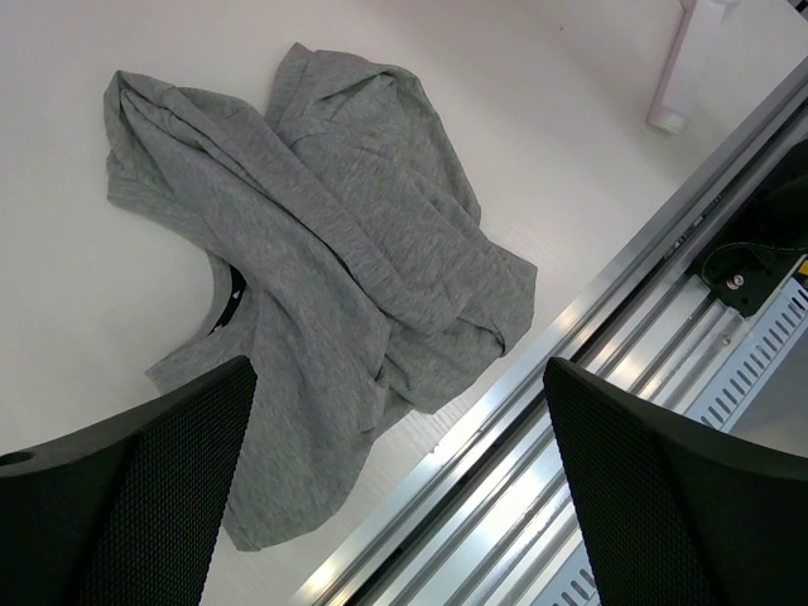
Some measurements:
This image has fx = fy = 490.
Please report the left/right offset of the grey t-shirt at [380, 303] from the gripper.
left by 1.5 centimetres
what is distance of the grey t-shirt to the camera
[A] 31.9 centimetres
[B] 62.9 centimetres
A
